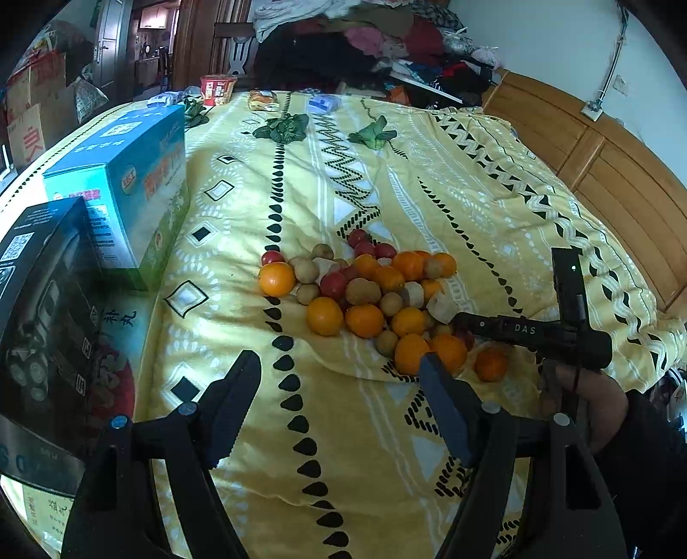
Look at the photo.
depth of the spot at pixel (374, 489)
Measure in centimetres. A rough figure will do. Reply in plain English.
15 cm from the camera.
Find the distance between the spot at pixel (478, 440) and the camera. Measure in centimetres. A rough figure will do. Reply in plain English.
It's 6 cm away.
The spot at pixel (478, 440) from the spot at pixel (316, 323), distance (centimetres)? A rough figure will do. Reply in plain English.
That's roughly 19 cm.
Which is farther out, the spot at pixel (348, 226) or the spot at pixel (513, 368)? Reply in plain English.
The spot at pixel (348, 226) is further.
